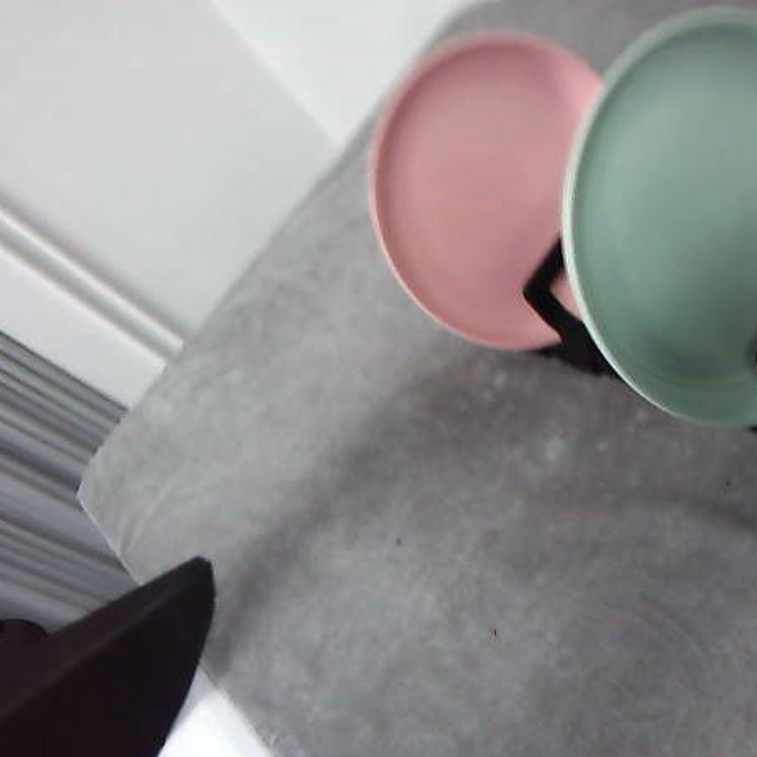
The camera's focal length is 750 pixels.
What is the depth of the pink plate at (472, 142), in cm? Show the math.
Real size ≈ 19.0 cm
Opposite edges: (451, 329), (500, 34)
Size in pixels = √((500 - 451)² + (329 - 34)²) = 299 px
Distance = focal length × real size / size in pixels = 750 × 19.0 / 299 = 47.7 cm
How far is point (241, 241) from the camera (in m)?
1.600
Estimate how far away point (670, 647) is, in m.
0.373
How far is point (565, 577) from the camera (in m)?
0.430
